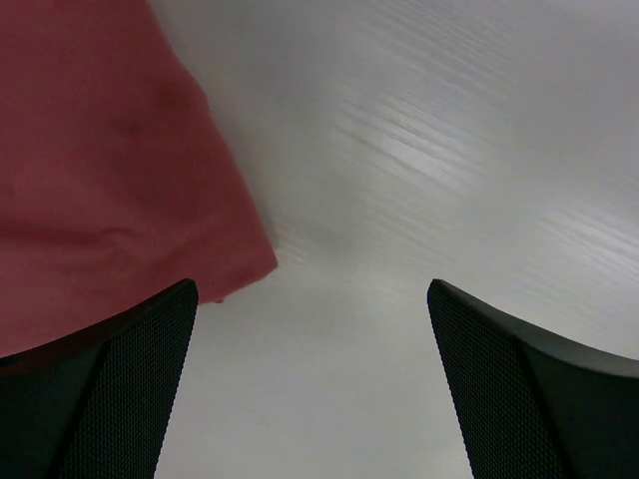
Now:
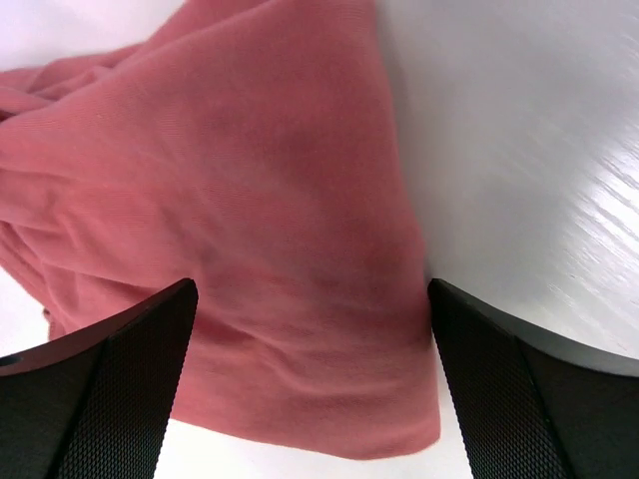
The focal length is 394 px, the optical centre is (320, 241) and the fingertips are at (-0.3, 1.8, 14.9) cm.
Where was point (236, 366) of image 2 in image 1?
[89, 265]
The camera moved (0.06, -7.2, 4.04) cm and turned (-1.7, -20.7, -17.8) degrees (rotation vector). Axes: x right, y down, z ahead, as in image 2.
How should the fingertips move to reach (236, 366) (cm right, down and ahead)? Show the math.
Same point in image 1: (89, 265)
Lens distortion: small
With the camera's turn undone = (89, 265) rotated by (1.7, 20.7, 17.8) degrees = (256, 209)
Disparity in y = 209 - 366 = -157 px
Pixels from centre = 209 - 241 = -32 px
Depth = (focal length × move down - pixels from centre × move ahead) / disparity = (394 × (-7.2) - (-32) × 4.04) / (-157) = (-2836.8 - (-129.28)) / (-157) = -2707.52 / (-157) = 17.2 cm
Right of the camera = (x - centre x) × depth / focal length = (236 - 320) × 17.2 / 394 = -3.7 cm
Down from the camera = (y - centre y) × depth / focal length = (366 - 241) × 17.2 / 394 = 5.5 cm
Offset = (right, down, depth) - fingertips = (-3.7, 5.5, 17.2) - (-0.3, 1.8, 14.9) = (-3.4, 3.7, 2.3) cm
Is that point where the fingertips would close? no
